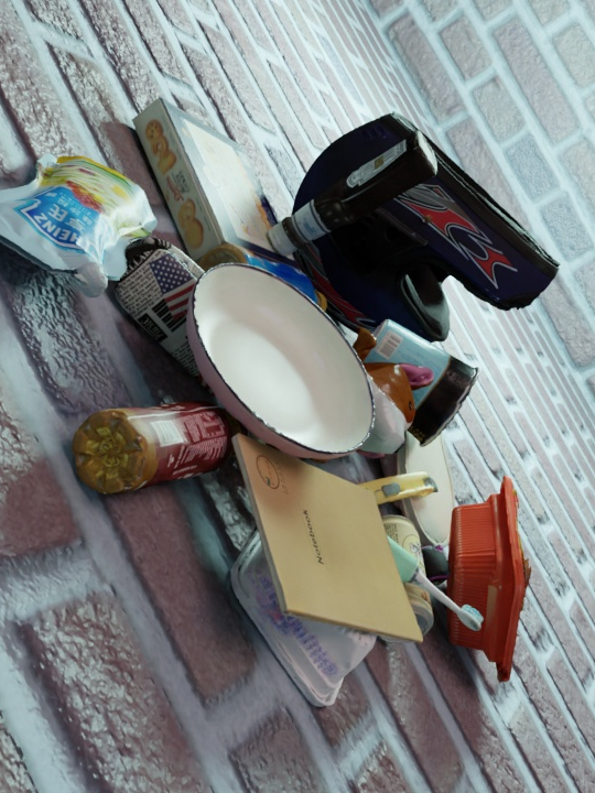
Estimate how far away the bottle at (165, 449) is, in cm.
74.4
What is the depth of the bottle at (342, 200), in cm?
108.6
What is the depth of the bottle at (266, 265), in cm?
106.5
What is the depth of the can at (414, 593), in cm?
97.0
